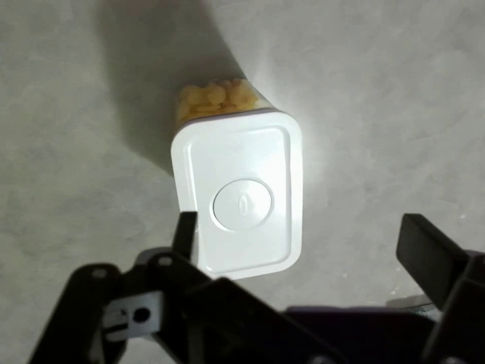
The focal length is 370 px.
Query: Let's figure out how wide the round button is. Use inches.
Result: It's about 2.0 in across.
